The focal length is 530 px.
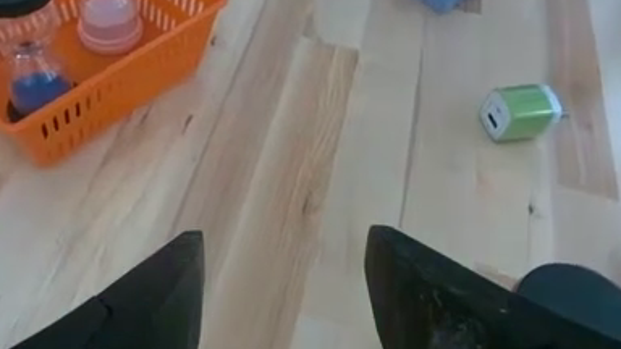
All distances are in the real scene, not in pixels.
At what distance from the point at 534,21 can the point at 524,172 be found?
159 mm

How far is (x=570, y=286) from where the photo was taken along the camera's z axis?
0.618 ft

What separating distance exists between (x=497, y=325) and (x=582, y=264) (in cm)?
28.2

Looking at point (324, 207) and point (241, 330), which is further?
point (324, 207)

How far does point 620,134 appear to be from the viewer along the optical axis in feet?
1.26

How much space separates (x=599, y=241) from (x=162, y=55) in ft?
0.91

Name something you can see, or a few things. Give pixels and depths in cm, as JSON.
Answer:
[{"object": "orange basket", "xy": [71, 44], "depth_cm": 33.5}]

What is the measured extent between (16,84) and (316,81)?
189 millimetres

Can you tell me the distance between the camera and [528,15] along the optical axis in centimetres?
44.4

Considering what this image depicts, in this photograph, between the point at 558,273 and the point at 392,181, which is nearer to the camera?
the point at 558,273

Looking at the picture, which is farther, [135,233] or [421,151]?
[421,151]

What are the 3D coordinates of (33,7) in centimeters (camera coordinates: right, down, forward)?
(-12.8, -7.7, 22.5)

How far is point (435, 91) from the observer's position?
0.38m

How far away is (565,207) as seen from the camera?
0.34 m

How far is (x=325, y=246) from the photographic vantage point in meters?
0.29

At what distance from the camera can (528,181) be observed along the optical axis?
0.34 metres

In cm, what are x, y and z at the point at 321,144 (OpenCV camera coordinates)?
(0.5, -1.9, 33.1)

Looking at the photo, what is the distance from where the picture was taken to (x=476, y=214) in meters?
0.32
